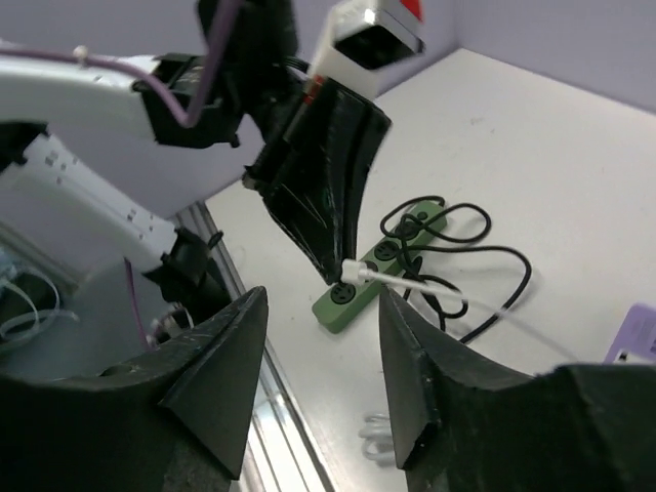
Between the spot at pixel (258, 407) and the spot at pixel (147, 60), the object deeper in the scene is the spot at pixel (258, 407).
Measured from the camera, the spot at pixel (631, 267) is 0.48 m away.
The distance from the camera to the spot at pixel (625, 352) is 0.40 m.
Seen from the camera, the spot at pixel (372, 73) lies at a depth of 0.27 m.
Straight-line distance, the spot at pixel (147, 60) to the spot at pixel (523, 231): 0.50 m.
Of the two, the spot at pixel (523, 231) and the spot at pixel (10, 328), the one nearest the camera is the spot at pixel (523, 231).
